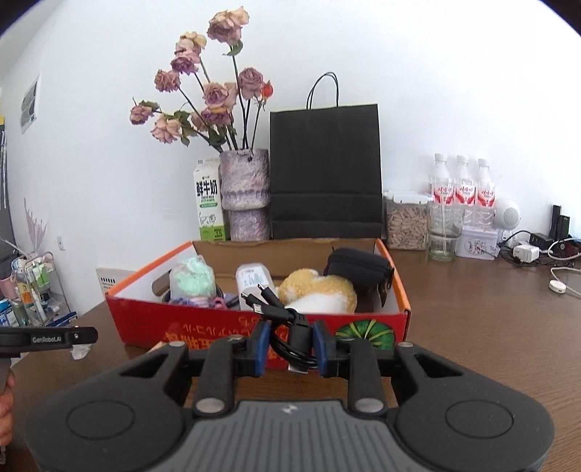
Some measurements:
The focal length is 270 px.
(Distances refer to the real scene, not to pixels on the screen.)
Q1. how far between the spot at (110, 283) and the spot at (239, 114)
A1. 990 millimeters

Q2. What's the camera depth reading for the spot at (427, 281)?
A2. 418 millimeters

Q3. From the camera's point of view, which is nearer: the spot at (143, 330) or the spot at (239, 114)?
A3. the spot at (143, 330)

